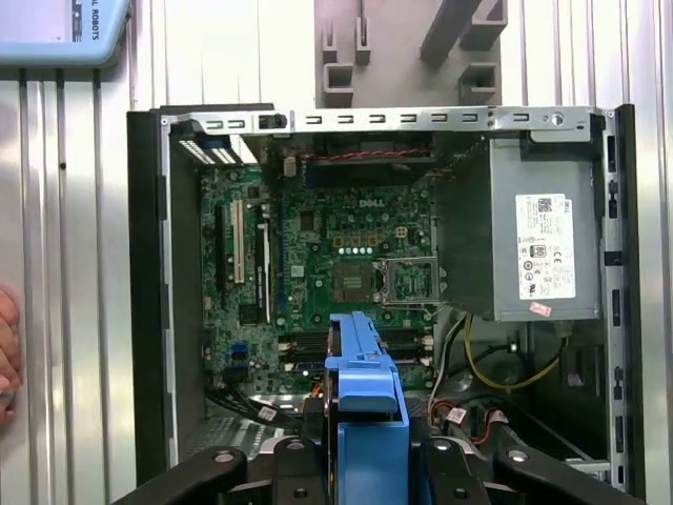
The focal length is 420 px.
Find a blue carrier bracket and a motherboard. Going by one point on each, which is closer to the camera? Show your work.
Blue carrier bracket: pixel (372, 442), depth ≈ 12.5 cm
Motherboard: pixel (302, 251), depth ≈ 44.5 cm
Compare the depths: 12.5 < 44.5
Answer: blue carrier bracket
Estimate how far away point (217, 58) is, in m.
0.46
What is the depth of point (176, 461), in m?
0.29
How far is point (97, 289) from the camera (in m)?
0.46
